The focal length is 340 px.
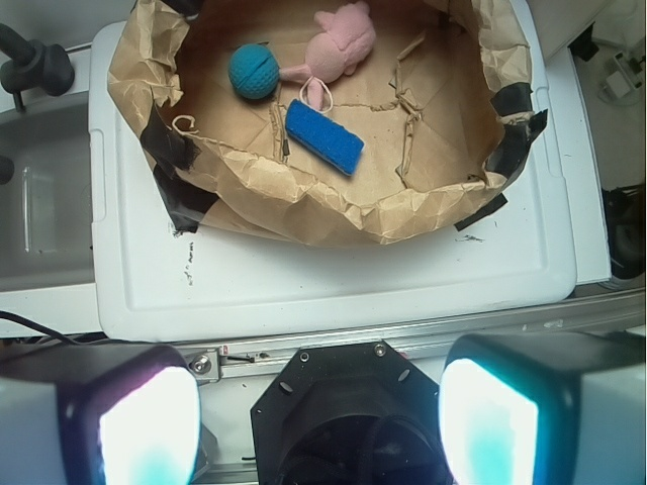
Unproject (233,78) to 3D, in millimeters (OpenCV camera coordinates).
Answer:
(-65, -148, 286)

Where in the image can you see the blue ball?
(254, 71)

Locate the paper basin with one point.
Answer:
[303,208]

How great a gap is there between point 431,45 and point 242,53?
173 millimetres

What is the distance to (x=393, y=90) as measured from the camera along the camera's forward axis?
298 millimetres

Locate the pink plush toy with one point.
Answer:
(339, 46)

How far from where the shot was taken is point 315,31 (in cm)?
30.4

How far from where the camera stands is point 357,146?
281 millimetres

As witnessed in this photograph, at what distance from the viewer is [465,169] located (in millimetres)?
287

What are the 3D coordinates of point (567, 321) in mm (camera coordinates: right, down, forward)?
(239, 68, 289)

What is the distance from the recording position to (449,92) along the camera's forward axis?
0.962 feet

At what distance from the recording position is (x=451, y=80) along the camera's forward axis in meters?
0.293

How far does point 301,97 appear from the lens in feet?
0.973

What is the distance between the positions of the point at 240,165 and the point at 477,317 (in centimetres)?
24.1

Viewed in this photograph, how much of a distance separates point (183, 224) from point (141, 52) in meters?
0.142

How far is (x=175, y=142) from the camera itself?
0.189 meters
